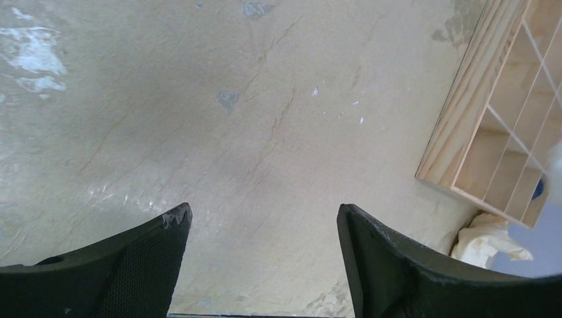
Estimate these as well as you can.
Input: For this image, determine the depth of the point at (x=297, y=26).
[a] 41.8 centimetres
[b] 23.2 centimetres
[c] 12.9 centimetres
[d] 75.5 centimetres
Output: [b] 23.2 centimetres
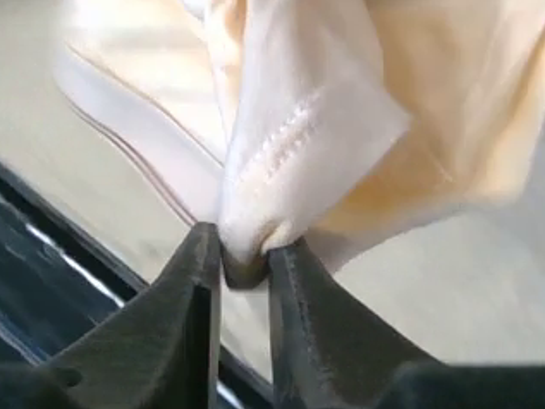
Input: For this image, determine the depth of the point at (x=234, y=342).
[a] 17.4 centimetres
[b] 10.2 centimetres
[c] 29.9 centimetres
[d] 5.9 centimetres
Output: [c] 29.9 centimetres
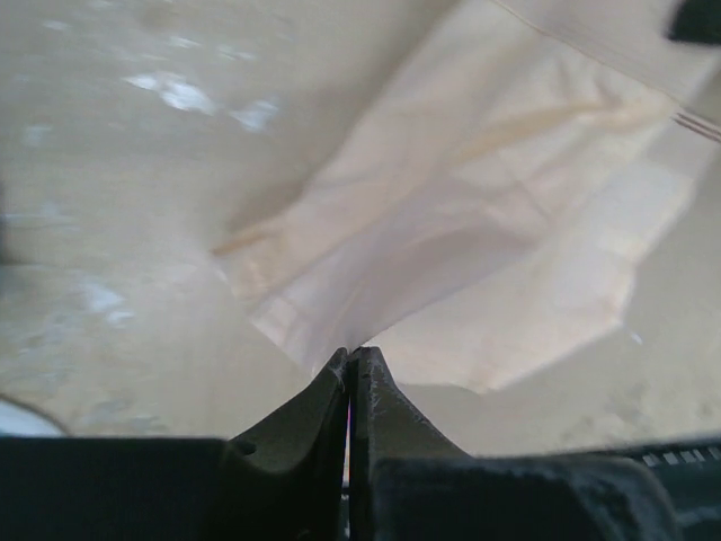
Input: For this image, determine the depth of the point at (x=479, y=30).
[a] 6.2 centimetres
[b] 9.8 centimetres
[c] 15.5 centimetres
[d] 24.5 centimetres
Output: [d] 24.5 centimetres
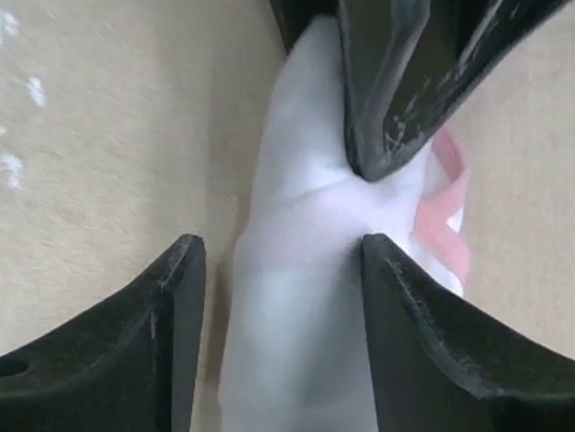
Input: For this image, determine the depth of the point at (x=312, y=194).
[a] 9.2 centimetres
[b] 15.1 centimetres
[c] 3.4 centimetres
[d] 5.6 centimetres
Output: [b] 15.1 centimetres
